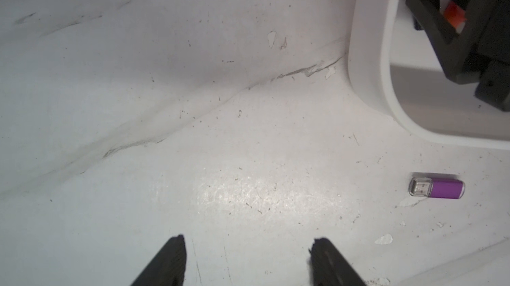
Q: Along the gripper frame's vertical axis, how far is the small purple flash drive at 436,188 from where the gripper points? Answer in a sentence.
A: In the gripper frame, the vertical correction needed to align with the small purple flash drive at 436,188 is 6.0 cm down.
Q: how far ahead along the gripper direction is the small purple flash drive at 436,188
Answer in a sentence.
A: Ignoring sideways offset, the small purple flash drive at 436,188 is ahead of the fingertips along the gripper's axis by 10.1 cm.
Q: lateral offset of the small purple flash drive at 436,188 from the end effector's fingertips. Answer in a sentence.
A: Compared with the fingertips, the small purple flash drive at 436,188 sits off to the side by 17.0 cm to the right.
